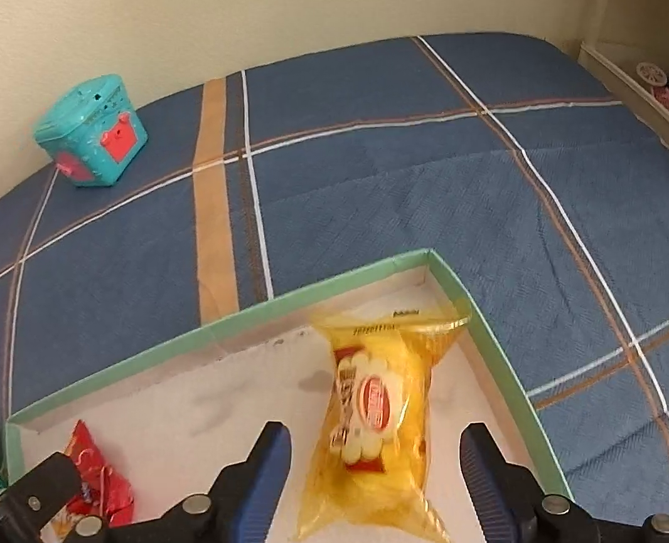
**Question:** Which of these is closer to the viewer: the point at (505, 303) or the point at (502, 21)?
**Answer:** point at (505, 303)

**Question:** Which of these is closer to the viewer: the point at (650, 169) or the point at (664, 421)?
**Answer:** point at (664, 421)

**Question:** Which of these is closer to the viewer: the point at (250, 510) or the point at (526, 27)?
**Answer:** point at (250, 510)

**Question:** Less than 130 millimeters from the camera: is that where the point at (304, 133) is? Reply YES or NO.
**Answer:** NO.

